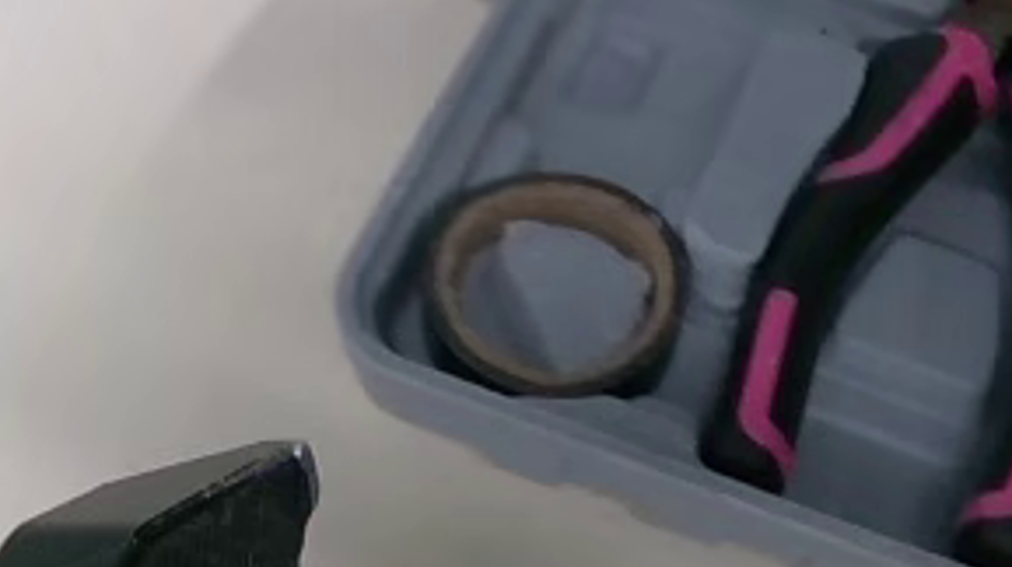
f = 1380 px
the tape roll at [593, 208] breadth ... 41 mm
